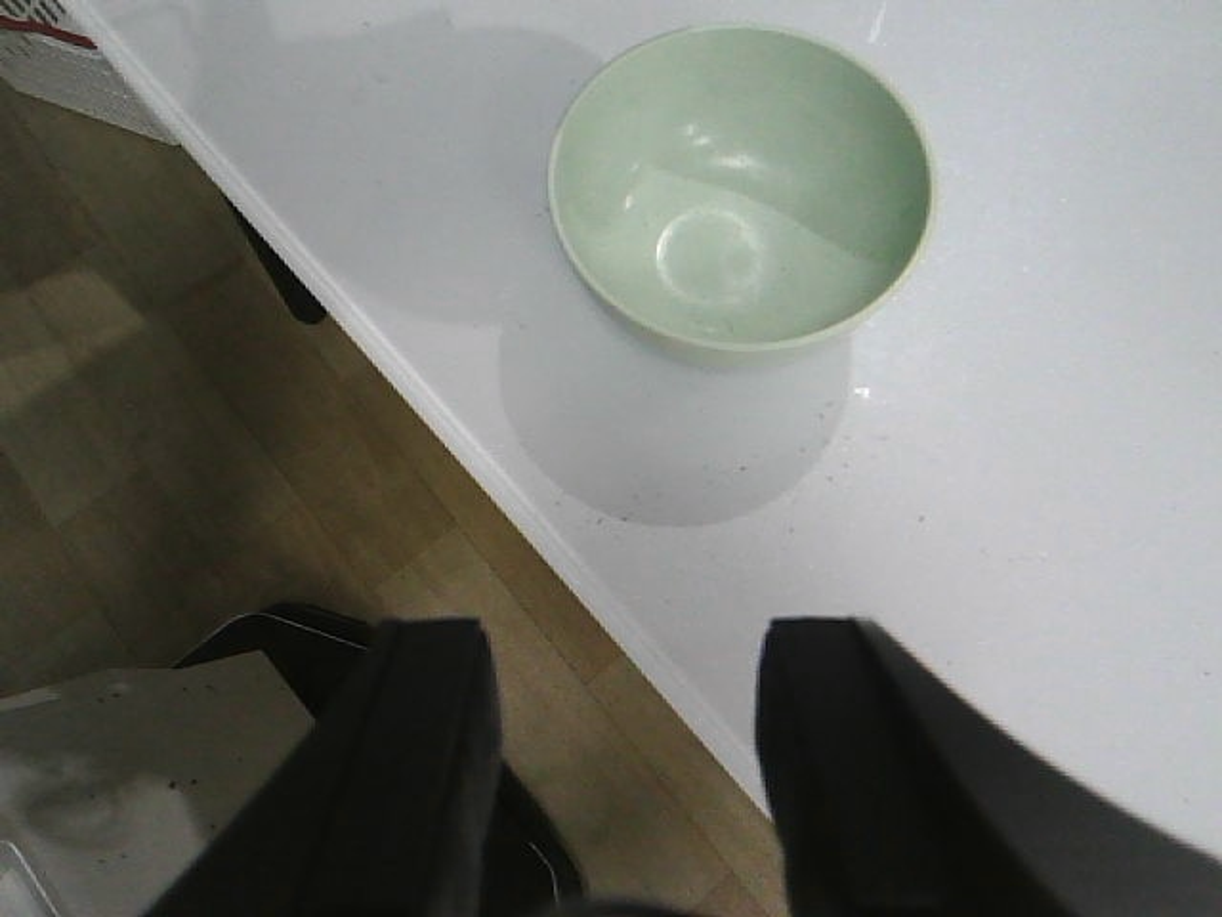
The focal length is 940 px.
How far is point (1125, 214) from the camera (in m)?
0.391
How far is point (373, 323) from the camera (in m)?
0.377
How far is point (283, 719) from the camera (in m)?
0.859
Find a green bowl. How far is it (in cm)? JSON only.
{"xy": [739, 176], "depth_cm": 37.3}
